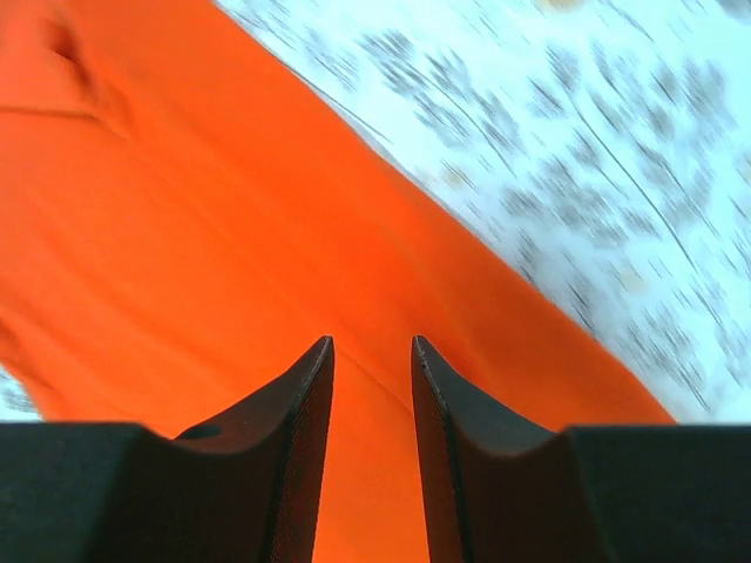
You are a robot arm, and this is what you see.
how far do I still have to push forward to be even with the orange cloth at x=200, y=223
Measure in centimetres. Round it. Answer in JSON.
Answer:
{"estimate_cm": 14}
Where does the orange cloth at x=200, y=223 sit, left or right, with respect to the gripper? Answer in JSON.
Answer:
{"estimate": "left"}
